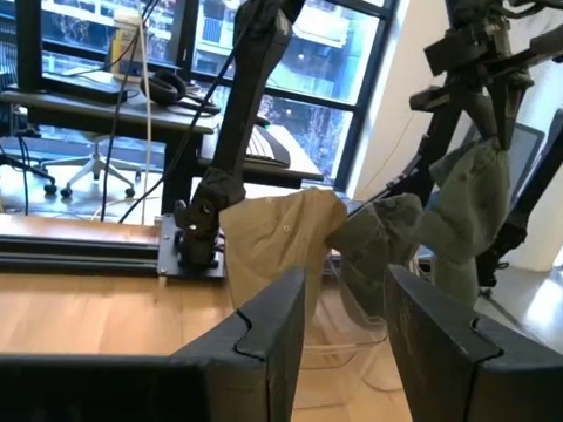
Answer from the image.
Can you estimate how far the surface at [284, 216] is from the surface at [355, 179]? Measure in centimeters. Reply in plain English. The distance of the surface at [355, 179] from the surface at [284, 216] is about 295 cm.
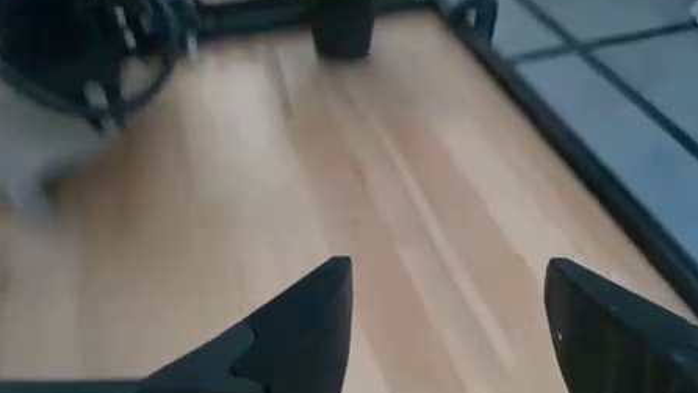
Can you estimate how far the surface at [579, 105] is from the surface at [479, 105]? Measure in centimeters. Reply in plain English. The distance of the surface at [479, 105] from the surface at [579, 105] is about 169 cm.
